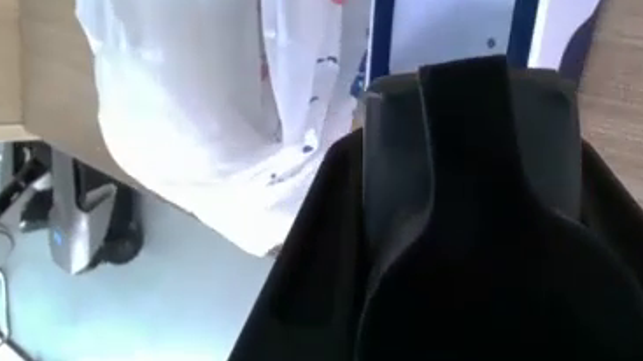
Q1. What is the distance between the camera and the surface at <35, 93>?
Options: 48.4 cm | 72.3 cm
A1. 72.3 cm

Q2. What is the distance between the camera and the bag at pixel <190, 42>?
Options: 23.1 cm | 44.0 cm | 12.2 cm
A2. 44.0 cm

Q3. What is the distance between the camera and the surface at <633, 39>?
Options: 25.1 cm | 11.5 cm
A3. 25.1 cm

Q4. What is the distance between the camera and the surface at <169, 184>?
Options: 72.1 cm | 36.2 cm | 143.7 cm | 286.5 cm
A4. 36.2 cm

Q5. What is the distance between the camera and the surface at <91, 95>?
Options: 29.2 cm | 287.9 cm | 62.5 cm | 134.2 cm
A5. 62.5 cm

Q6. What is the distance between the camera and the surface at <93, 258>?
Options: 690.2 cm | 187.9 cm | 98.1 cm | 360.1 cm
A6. 187.9 cm

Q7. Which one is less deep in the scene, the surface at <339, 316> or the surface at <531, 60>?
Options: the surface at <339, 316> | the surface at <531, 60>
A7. the surface at <339, 316>

